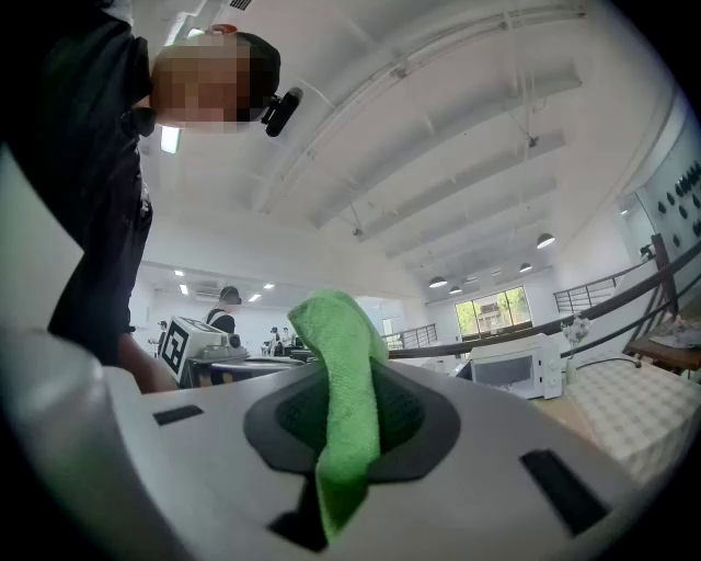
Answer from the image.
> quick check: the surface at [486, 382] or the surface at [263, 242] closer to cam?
The surface at [486, 382].
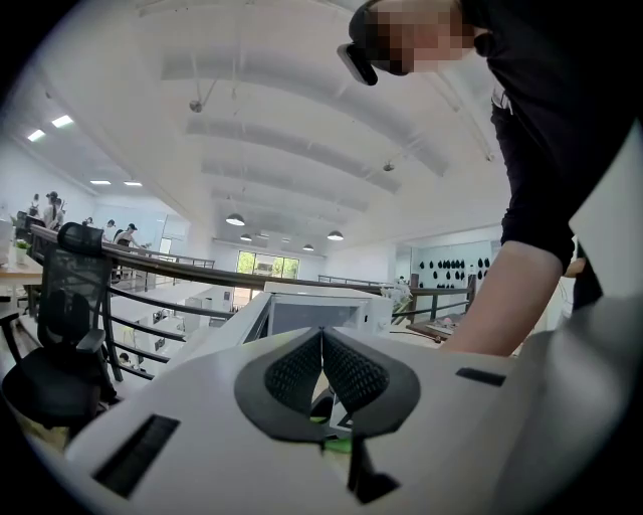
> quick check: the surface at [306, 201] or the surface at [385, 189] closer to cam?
The surface at [385, 189].
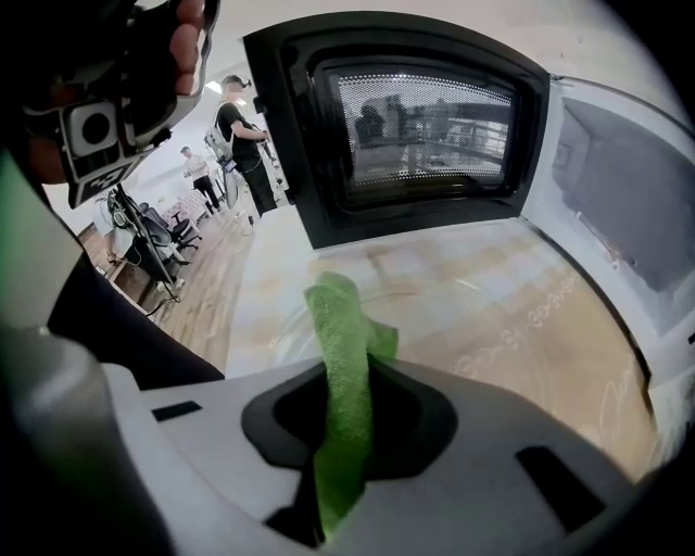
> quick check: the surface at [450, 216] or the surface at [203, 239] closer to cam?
The surface at [450, 216].
